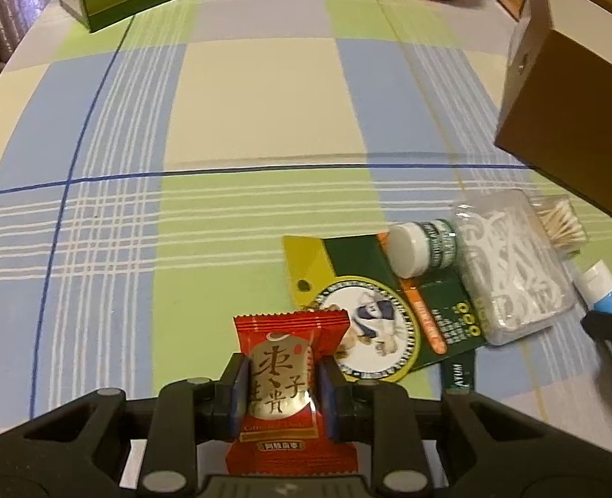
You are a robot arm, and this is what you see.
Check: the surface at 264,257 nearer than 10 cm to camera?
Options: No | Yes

No

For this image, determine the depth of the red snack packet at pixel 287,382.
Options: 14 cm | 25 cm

14 cm

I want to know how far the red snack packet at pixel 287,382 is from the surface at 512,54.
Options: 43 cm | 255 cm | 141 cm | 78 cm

43 cm

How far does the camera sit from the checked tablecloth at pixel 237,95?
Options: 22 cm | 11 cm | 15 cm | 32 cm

32 cm

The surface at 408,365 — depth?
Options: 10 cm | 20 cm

20 cm

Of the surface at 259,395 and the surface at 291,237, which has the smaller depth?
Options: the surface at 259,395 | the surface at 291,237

the surface at 259,395

